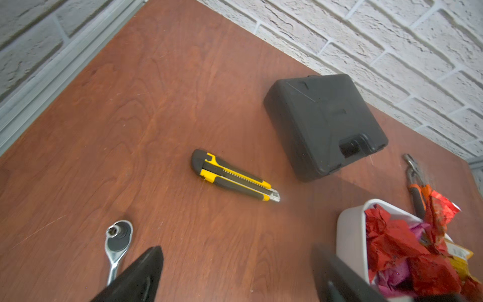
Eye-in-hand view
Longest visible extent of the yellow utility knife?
16.4 centimetres
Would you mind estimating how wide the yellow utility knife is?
3.6 centimetres
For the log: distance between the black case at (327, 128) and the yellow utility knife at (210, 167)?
23.0 centimetres
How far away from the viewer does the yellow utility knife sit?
26.9 centimetres
